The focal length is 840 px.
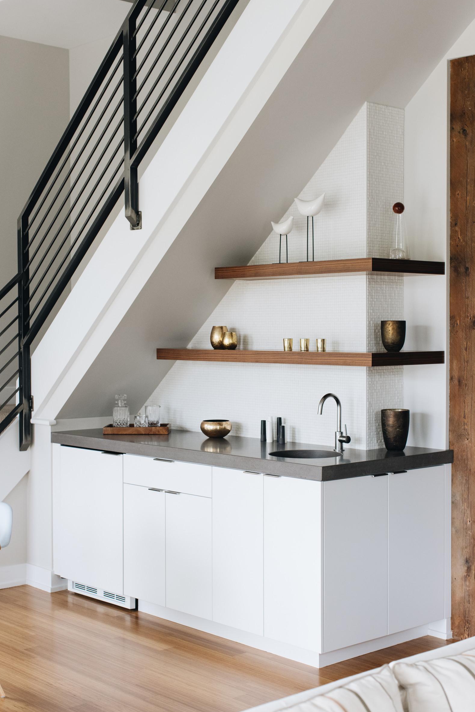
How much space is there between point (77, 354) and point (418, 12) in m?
2.36

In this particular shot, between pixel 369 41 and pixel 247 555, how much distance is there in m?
2.29

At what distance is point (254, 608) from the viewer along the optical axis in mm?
3716

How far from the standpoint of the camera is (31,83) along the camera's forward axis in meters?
6.08

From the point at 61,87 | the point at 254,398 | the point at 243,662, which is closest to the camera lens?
the point at 243,662

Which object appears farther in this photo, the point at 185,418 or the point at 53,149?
the point at 53,149

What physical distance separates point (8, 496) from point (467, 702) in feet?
12.0

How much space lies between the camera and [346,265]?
3770mm

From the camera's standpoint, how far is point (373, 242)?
3.99m

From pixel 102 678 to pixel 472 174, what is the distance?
2717 mm

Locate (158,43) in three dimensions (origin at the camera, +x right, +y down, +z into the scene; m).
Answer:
(-0.50, -1.98, 5.27)

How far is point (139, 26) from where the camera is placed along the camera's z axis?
400 centimetres

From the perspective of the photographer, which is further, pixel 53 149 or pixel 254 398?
pixel 53 149

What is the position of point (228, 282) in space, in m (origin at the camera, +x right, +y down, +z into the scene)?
(-0.05, -0.40, 4.53)

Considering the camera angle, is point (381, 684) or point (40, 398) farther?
point (40, 398)

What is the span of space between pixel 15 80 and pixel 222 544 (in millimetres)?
3880

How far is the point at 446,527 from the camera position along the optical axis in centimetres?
389

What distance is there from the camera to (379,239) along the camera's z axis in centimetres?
401

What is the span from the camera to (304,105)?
3.65 metres

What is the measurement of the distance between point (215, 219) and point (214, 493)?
4.24 ft

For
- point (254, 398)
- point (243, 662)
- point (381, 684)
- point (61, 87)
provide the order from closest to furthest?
point (381, 684)
point (243, 662)
point (254, 398)
point (61, 87)

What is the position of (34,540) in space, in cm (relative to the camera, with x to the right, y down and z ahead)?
(-118, 107, 483)

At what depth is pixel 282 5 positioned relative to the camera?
3368mm
